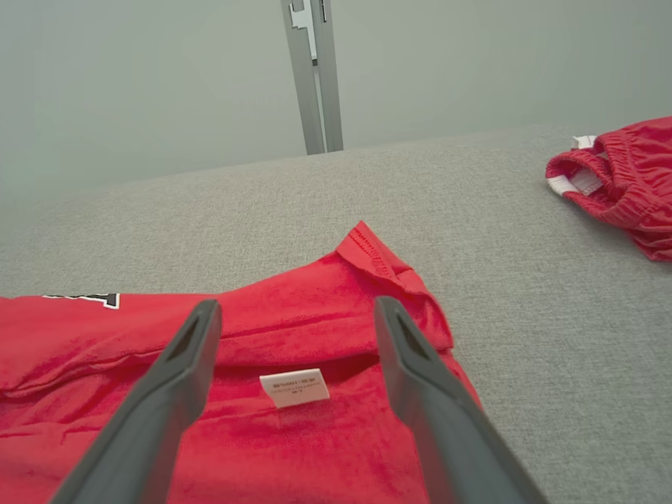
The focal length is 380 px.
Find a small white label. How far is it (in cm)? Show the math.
Location: (294, 388)
Edge pixels: (266, 393), (324, 381)
Span in the image = √((324 − 266)² + (393 − 381)²) = 59 px
True span ≈ 2.6 cm
Distance from the camera = focal length × true span ÷ span in the image = 380 × 2.6 ÷ 59 = 16.7 cm
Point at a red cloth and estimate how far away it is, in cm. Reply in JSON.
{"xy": [267, 476], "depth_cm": 17.0}
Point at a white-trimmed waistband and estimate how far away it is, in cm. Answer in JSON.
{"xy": [631, 199], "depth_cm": 21.6}
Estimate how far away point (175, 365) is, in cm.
8.2
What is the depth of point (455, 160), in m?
0.369
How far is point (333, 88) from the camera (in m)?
0.688
